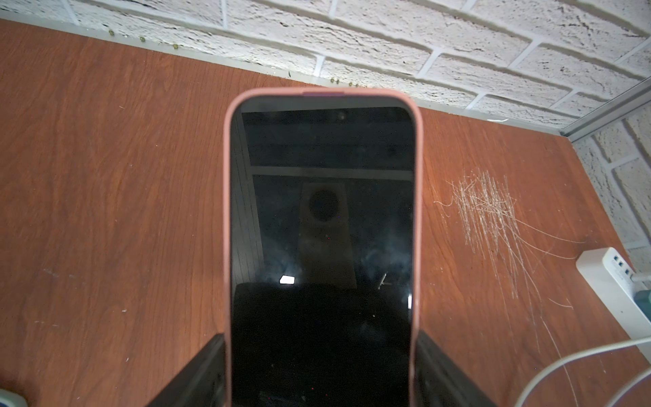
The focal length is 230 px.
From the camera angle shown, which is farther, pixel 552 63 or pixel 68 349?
pixel 552 63

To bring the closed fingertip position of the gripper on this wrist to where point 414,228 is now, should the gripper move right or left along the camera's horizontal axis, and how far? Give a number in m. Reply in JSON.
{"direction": "right", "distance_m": 0.036}

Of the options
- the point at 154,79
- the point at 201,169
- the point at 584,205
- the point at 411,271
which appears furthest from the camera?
the point at 584,205

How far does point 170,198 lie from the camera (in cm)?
23.6

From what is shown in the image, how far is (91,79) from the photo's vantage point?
10.20 inches

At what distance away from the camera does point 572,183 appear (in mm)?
424

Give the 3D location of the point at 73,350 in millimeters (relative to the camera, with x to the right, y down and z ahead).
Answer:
(-195, 105, 178)

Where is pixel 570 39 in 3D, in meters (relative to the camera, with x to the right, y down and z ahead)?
(0.368, -0.233, 0.336)

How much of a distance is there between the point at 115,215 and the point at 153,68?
0.183m

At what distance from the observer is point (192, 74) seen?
295 millimetres

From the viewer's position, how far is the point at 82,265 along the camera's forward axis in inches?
7.79

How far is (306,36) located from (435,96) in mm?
253

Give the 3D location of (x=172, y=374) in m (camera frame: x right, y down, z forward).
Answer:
(-0.123, 0.129, 0.188)

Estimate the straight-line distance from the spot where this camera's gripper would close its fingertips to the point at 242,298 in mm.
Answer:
36

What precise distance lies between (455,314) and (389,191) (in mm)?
260

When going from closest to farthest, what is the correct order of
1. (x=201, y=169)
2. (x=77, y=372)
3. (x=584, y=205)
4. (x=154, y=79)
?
(x=77, y=372) → (x=201, y=169) → (x=154, y=79) → (x=584, y=205)

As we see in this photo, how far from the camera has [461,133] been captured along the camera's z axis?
39.0 cm

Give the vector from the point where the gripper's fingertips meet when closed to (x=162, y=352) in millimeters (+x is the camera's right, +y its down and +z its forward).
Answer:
(-134, 64, 96)

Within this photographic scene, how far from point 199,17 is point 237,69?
0.066 meters

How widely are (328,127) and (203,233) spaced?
7.79 inches

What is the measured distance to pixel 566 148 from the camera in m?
0.460

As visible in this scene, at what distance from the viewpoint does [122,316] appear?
7.61 inches

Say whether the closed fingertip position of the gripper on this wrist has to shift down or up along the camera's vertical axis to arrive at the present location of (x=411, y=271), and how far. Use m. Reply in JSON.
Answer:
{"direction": "up", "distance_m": 0.028}

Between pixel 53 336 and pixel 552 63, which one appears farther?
pixel 552 63

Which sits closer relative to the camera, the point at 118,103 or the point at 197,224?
the point at 197,224

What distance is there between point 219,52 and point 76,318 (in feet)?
1.086

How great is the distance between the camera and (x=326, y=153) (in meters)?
0.086
